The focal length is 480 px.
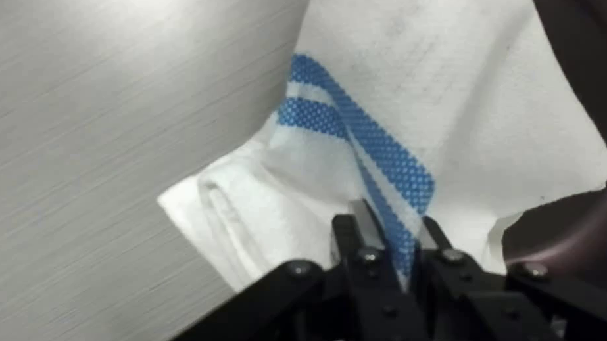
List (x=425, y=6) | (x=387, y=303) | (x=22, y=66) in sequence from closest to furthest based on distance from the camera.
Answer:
(x=387, y=303) < (x=425, y=6) < (x=22, y=66)

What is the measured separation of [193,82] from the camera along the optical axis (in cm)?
35.7

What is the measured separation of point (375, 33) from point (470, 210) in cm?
6.7

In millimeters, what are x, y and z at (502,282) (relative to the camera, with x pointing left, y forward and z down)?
(-51, 124, 29)

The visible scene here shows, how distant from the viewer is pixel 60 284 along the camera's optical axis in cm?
35.3

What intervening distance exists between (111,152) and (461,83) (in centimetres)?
28.2

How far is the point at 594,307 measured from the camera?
0.358 ft

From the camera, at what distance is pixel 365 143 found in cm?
15.0

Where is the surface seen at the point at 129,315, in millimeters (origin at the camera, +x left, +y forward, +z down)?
(132, 359, 110)

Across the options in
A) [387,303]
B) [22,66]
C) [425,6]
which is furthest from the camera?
[22,66]

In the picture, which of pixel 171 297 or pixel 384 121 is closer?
pixel 384 121

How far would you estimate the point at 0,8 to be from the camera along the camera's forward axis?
13.43 inches

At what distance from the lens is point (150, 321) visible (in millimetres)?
361

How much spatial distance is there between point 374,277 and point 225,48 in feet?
0.906

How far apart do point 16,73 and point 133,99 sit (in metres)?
0.084

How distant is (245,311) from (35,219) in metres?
0.306

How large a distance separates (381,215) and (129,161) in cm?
25.9

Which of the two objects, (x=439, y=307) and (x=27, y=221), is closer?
(x=439, y=307)

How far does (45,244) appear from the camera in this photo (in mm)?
350

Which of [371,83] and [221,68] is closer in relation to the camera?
[371,83]

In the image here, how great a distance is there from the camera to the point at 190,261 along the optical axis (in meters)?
0.362

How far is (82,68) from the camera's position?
0.349 meters

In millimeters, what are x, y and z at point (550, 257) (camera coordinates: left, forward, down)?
(-188, 371, 66)
